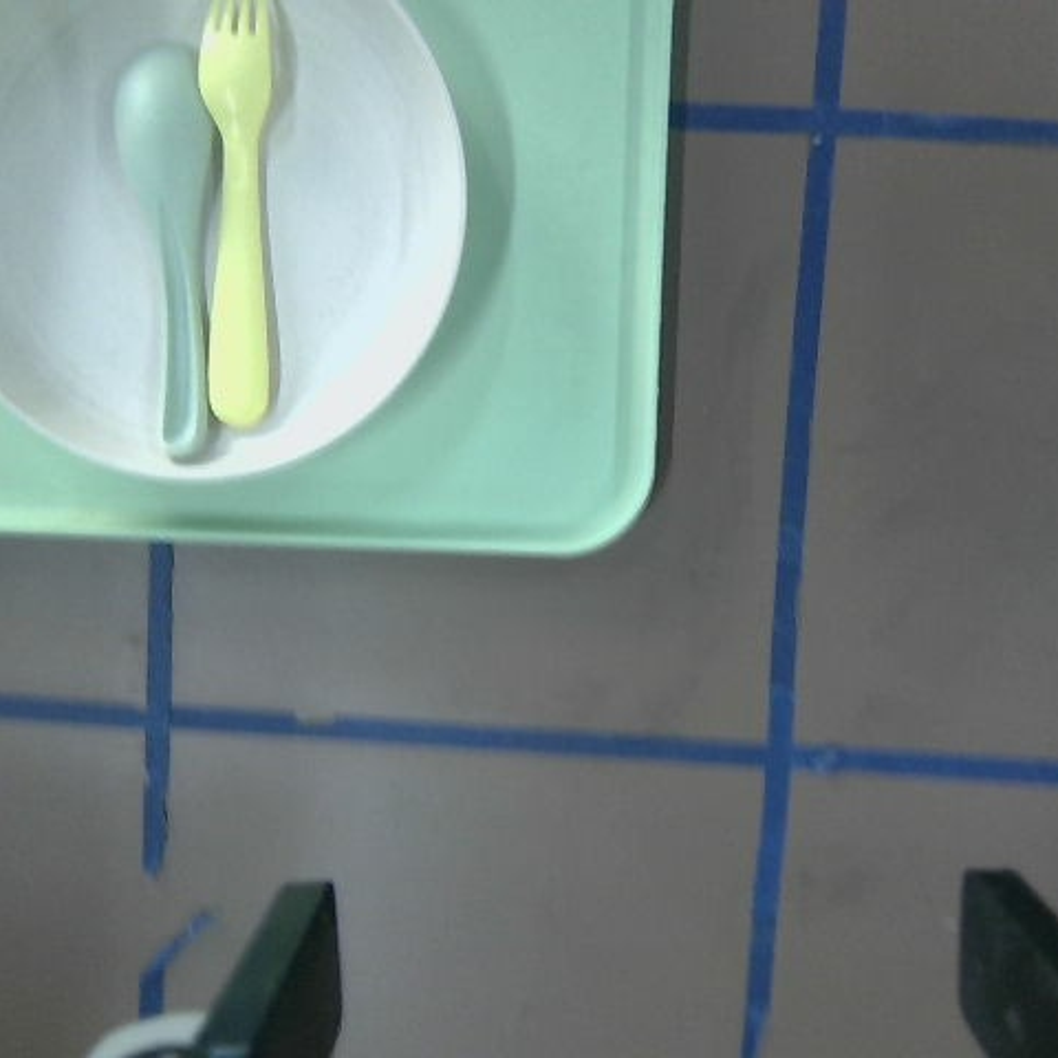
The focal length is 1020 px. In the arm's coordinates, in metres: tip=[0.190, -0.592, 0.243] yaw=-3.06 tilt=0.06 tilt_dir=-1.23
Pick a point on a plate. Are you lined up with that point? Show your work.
Plate: at (36, 252)
Where the gripper would land: (612, 651)
Gap right in the image ~ -0.214 m
Gap up in the image ~ 0.157 m
Image right, in the arm's axes = (cos(yaw), sin(yaw)) = (cos(-3.06), sin(-3.06)) = (-0.997, -0.082)
Image up, in the arm's axes = (-sin(yaw), cos(yaw)) = (0.082, -0.997)
Move = gap right * image right + gap up * image up = -0.214 * (-0.997, -0.082) + 0.157 * (0.082, -0.997) = (0.226, -0.139) m
Target = tip + move = (0.190, -0.592) + (0.226, -0.139) = (0.416, -0.731) m
Length of the move = sqrt(0.226**2 + (-0.139)**2) = 0.265 m
Lined up (within 0.02 m)? 0.265 >= 0.02, so no
